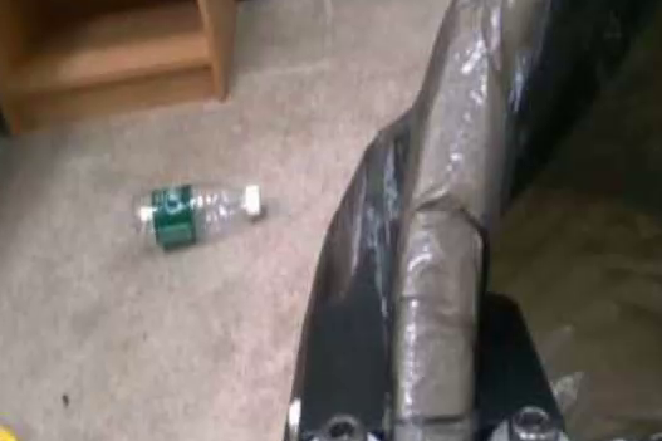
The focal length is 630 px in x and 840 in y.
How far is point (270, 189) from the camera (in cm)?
93.4
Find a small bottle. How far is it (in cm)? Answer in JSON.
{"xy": [177, 215], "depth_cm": 84.3}
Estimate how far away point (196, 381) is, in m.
0.732
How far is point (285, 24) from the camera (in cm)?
123.8
